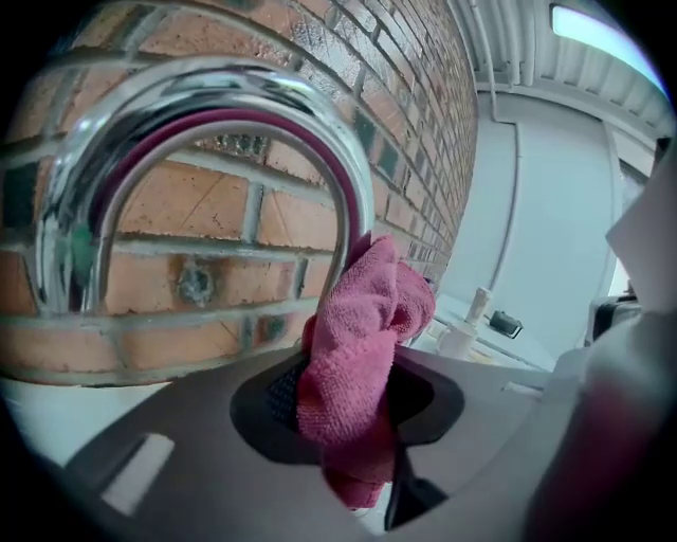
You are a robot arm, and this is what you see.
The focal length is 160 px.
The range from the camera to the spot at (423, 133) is twenty-five centimetres.
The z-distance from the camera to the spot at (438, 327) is forty-seven centimetres.
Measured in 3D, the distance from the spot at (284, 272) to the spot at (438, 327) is fifty-three centimetres.
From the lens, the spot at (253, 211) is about eleven centimetres away.
